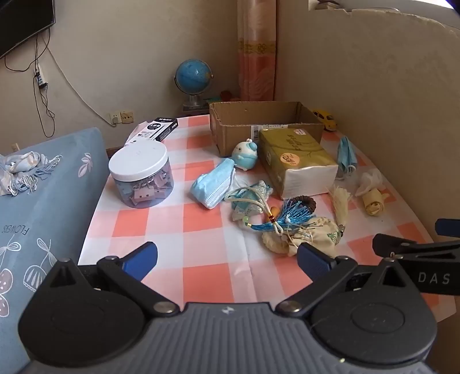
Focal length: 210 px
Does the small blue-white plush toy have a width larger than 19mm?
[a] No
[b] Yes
b
